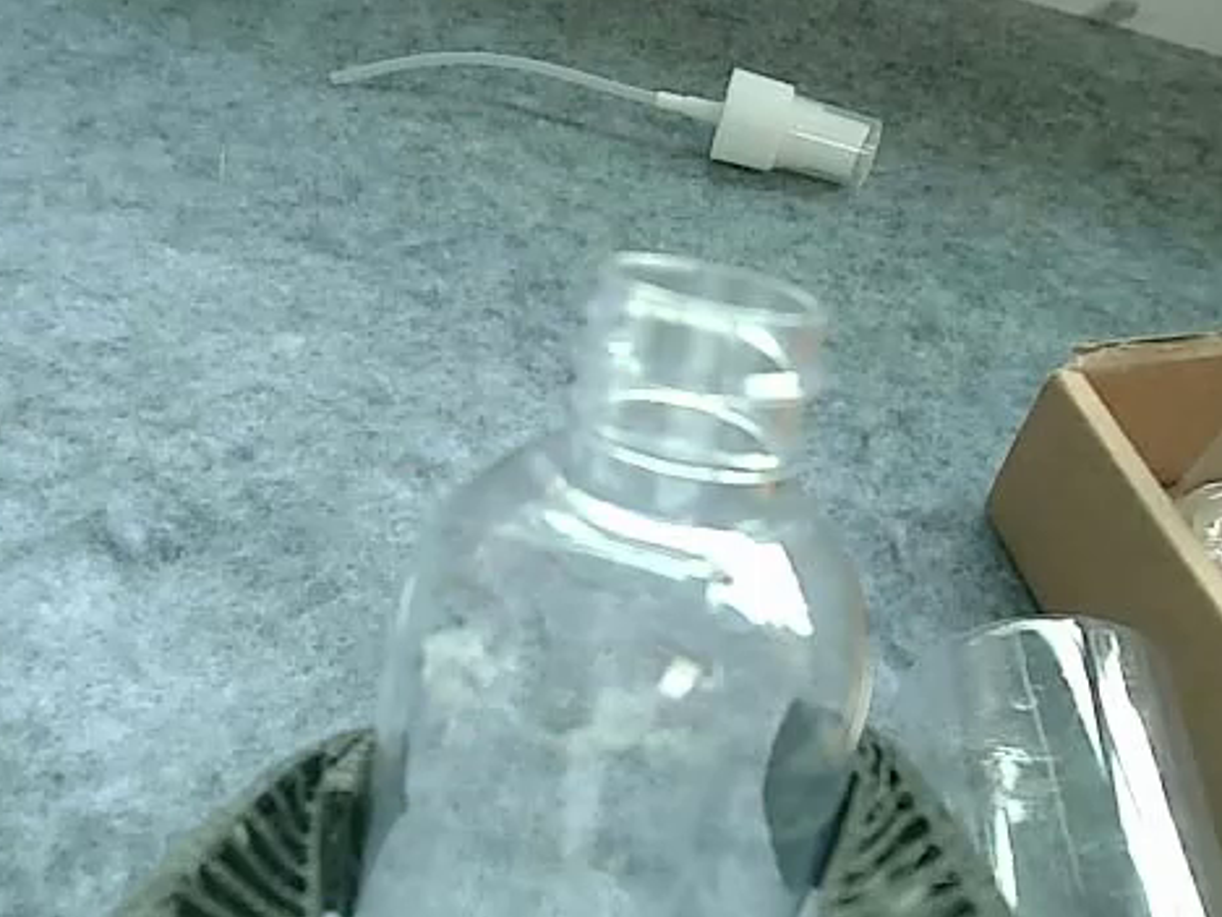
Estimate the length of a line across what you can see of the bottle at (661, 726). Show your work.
Real size ≈ 5.5 cm
Endpoints: (385, 681), (847, 757)
Apparent size = sqrt((847 - 385)^2 + (757 - 681)^2) = 468 px
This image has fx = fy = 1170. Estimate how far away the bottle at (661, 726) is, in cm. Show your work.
Distance = focal length * real size / apparent size = 1170 * 5.5 / 468 = 13.8 cm
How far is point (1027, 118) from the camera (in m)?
0.347
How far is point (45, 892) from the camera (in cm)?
18.1
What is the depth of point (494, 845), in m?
0.136
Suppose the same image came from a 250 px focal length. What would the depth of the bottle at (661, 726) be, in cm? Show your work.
Distance = focal length * real size / apparent size = 250 * 5.5 / 468 = 2.9 cm
